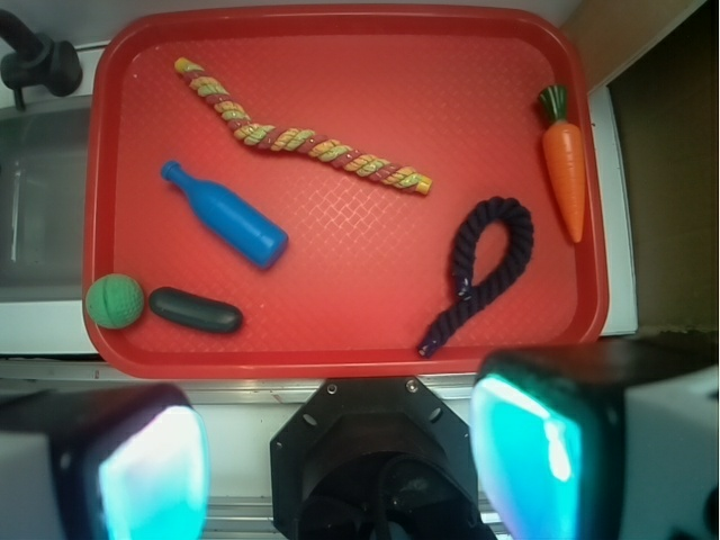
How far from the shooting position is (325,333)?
0.290m

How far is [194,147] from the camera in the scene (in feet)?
0.985

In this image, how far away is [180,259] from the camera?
29.2 cm

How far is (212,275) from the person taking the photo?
0.292 metres

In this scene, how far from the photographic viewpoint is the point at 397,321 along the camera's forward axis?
11.51 inches

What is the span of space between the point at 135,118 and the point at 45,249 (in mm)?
135

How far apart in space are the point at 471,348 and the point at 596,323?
10.0 cm

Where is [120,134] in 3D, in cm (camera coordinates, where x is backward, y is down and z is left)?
(-30.0, -11.8, 18.6)

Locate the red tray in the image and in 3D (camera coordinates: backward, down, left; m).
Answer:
[339, 339], at (-0.291, 0.050, 0.002)

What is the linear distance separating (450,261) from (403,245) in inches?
1.57

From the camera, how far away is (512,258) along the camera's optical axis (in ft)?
0.956

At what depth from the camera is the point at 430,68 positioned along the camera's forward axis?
0.309 m

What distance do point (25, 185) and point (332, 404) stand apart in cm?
32.3

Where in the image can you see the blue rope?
[483, 262]

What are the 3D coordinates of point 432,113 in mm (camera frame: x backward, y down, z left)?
(-306, -136, -76)

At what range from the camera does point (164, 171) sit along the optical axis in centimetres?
28.8
